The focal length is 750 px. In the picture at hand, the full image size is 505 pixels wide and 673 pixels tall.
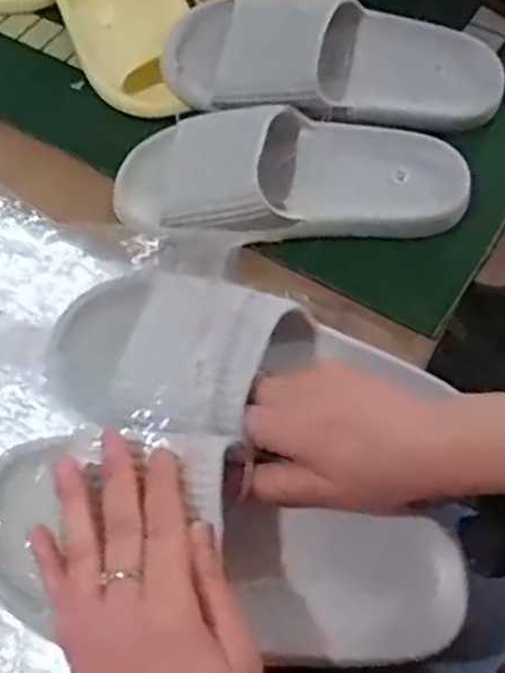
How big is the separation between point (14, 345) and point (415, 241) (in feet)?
1.052

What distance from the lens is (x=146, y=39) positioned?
65.9 centimetres

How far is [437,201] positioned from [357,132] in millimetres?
86

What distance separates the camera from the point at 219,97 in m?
0.644

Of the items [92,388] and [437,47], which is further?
[437,47]

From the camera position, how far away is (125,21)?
0.669m

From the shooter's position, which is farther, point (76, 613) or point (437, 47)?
point (437, 47)

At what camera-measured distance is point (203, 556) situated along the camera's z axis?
1.136 feet

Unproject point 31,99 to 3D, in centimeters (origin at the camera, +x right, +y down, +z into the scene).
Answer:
(-21.3, -22.7, 70.1)

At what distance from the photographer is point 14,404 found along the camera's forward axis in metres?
0.484

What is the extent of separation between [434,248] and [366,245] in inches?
2.16

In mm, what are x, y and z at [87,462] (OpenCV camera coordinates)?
(-87, 66, 390)

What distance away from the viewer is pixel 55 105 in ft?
2.282

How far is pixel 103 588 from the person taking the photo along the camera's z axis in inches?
13.11

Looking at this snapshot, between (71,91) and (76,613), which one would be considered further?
(71,91)

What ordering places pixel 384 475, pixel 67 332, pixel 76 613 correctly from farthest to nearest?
pixel 67 332 > pixel 384 475 > pixel 76 613

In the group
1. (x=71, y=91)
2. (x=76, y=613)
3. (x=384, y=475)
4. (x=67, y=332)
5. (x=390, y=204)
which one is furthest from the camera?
(x=71, y=91)

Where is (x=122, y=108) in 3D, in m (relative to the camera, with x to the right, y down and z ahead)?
(-0.118, -0.207, 0.670)

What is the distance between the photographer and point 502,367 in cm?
106.4

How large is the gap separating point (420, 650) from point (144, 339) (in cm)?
22.7

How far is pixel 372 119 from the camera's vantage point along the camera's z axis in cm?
64.0

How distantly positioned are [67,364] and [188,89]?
0.319 metres

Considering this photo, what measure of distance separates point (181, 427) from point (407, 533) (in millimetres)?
148
